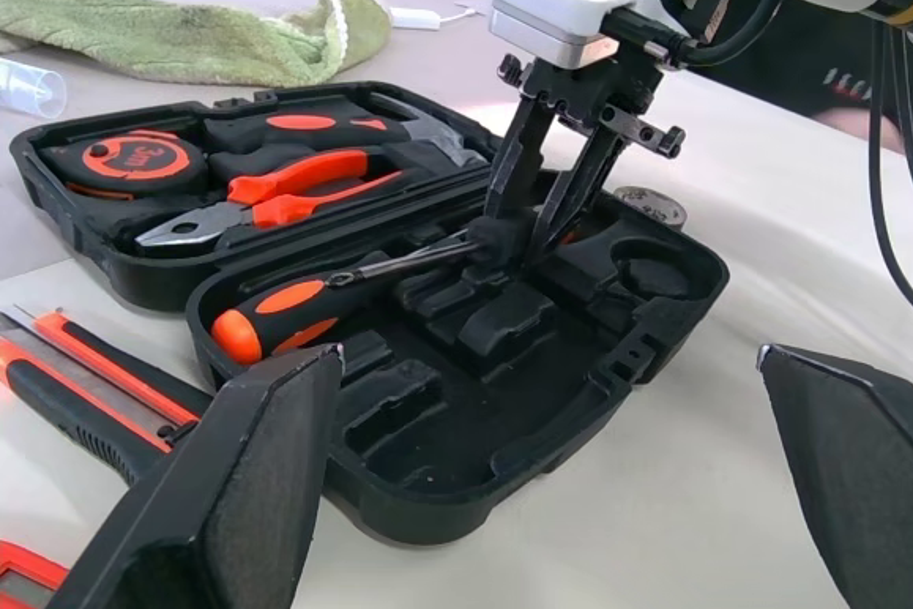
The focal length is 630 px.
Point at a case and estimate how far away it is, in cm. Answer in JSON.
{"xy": [484, 373], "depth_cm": 24.0}
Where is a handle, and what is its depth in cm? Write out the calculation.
Position in the image: (289, 316)
Edge pixels: (217, 342), (380, 284)
Span in the image = √((380 - 217)² + (342 - 284)²) = 173 px
True span ≈ 6.6 cm
Depth = focal length × true span / span in the image = 630 × 6.6 / 173 = 24.0 cm
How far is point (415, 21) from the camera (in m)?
0.607
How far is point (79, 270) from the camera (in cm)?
24.9
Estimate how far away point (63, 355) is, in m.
0.213
